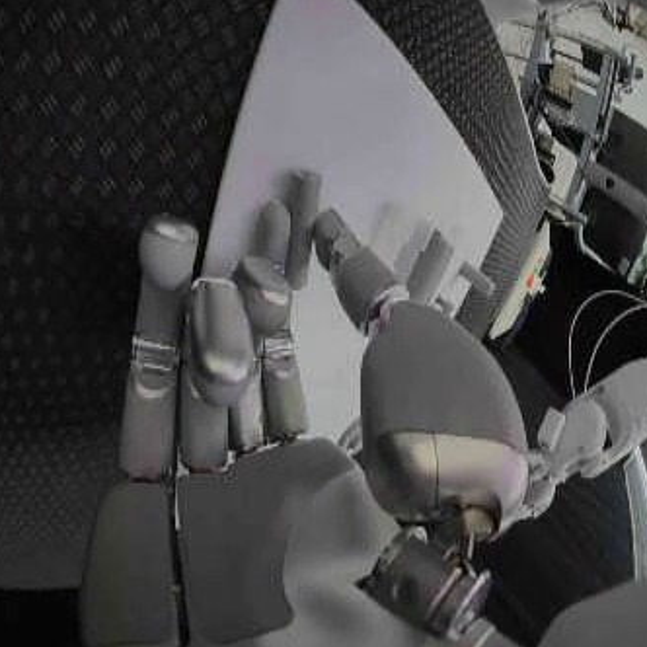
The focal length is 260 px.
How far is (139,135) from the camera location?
7.2cm

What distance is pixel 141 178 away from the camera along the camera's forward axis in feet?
0.264

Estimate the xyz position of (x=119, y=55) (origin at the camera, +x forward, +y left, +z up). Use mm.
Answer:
(53, 71, 73)

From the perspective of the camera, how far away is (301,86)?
3.64 inches

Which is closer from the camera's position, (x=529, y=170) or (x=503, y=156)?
(x=503, y=156)

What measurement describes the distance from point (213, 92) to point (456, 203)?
0.696 ft

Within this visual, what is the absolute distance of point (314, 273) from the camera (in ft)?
0.510

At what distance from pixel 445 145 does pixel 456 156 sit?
0.024m

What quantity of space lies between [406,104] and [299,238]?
3.62 inches

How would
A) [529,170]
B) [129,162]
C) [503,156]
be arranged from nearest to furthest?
[129,162] < [503,156] < [529,170]

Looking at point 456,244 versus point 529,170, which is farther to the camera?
point 529,170

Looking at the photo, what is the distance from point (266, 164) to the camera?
10.4cm

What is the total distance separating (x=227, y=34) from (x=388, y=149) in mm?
102

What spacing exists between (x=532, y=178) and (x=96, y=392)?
0.598 meters

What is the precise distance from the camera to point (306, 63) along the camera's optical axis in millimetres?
88

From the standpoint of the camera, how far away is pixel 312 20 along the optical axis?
7.8 centimetres

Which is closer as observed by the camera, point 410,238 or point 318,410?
point 410,238

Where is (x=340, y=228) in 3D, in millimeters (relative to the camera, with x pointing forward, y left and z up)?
(116, -8, 35)

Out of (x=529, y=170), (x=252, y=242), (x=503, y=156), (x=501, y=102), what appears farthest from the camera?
(x=529, y=170)

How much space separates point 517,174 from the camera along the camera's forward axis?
29.2cm

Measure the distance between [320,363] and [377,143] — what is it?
0.134 metres

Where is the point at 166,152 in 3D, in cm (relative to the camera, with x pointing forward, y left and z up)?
(8.2, 6.2, 5.3)

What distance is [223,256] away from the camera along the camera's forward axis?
0.115 metres
